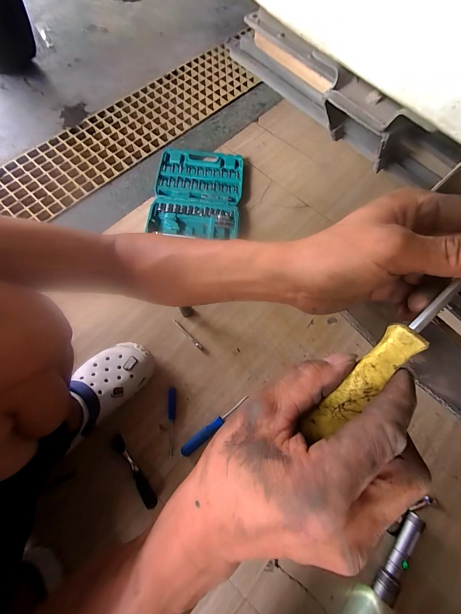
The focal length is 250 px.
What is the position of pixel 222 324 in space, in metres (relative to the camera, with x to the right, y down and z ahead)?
(-0.019, 0.041, 0.605)

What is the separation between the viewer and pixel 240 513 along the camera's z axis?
0.121 m

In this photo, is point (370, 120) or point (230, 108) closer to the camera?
point (370, 120)

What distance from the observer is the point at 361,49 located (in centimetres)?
29.7

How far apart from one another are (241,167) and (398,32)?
518 millimetres

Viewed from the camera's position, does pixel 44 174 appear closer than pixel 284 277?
No

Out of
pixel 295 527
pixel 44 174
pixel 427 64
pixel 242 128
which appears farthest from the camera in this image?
pixel 242 128

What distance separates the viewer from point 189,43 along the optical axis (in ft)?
3.264

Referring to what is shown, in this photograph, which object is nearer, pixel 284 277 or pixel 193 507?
pixel 193 507

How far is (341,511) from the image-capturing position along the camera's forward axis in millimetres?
97

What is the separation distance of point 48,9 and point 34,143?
69.9 cm

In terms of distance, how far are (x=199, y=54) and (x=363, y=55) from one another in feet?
3.129

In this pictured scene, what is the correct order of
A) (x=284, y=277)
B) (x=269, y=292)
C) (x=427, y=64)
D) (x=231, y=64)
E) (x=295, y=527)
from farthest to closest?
(x=231, y=64), (x=427, y=64), (x=269, y=292), (x=284, y=277), (x=295, y=527)

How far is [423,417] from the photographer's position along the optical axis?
1.829ft

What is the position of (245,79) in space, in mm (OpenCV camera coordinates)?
(55, -838, 924)

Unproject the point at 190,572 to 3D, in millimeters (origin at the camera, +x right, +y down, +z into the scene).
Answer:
(-22, 145, 137)

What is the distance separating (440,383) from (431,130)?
294 millimetres

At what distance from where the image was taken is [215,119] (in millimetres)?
853

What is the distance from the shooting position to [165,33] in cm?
99.9

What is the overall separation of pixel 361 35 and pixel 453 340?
353 mm

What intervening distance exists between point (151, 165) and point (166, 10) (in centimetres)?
82.2

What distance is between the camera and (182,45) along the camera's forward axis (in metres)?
0.989

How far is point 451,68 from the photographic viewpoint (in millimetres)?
256
